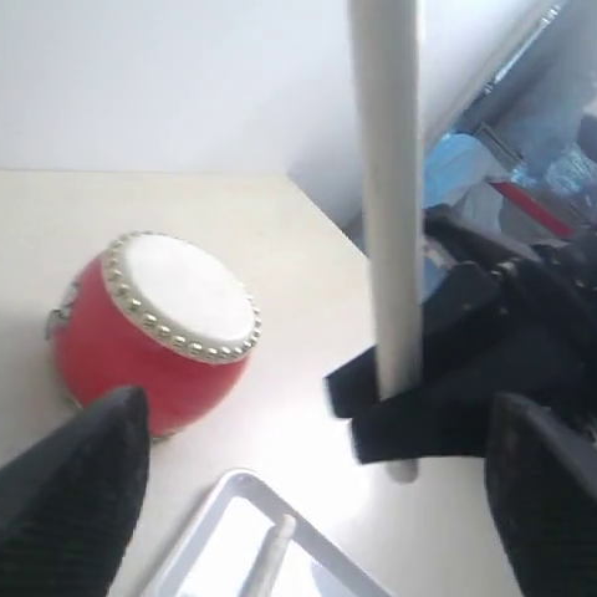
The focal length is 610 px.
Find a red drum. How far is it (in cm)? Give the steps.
Pixel: (154, 321)
Edge pixels: (73, 280), (231, 389)
Apparent size = sqrt((231 - 73)**2 + (389 - 280)**2) = 192 px
Real size ~ 13.4 cm
Distance = focal length * real size / apparent size = 610 * 13.4 / 192 = 42.6 cm
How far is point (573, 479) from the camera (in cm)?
8.6
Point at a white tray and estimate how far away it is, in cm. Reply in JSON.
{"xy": [217, 515], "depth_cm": 44.0}
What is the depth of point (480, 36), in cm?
124.4
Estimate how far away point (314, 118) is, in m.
0.992
